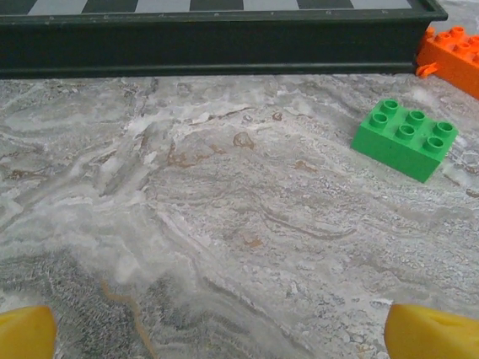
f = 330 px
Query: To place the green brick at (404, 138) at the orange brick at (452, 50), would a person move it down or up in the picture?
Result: up
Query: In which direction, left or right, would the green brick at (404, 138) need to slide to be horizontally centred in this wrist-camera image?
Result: left
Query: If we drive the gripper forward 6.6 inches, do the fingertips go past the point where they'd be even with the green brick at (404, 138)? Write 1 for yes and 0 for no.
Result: 1
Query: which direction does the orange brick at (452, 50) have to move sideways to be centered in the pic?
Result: left
